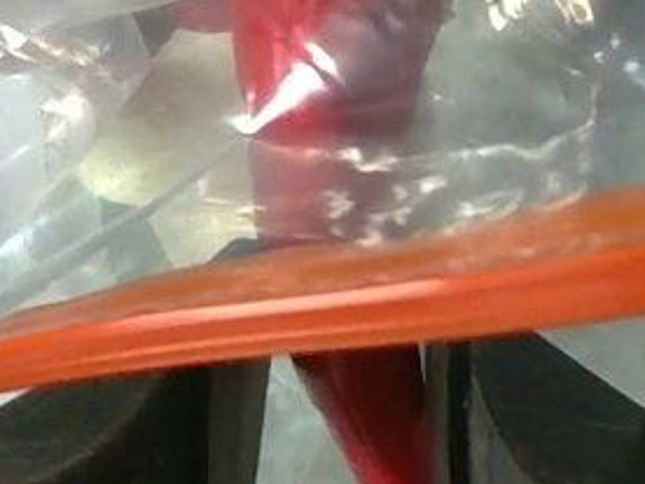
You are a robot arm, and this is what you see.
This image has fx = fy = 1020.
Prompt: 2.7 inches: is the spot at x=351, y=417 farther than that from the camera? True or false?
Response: True

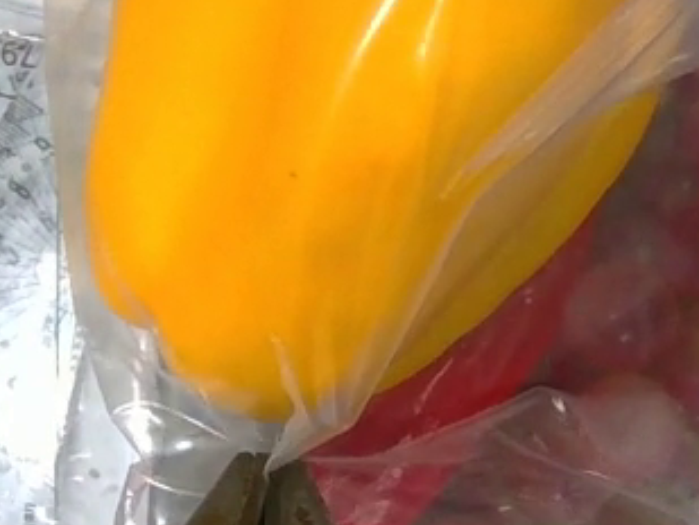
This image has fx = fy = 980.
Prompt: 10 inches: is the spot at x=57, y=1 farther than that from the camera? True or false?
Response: False

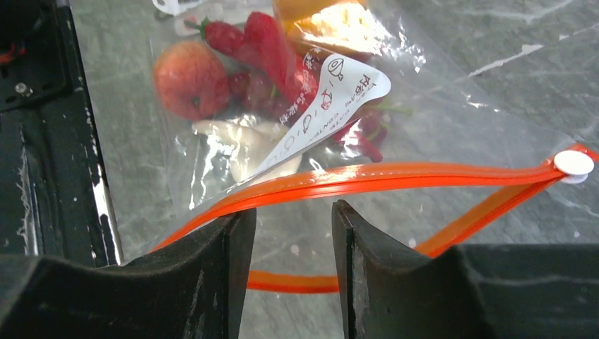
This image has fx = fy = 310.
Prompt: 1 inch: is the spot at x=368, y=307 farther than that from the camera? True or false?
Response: True

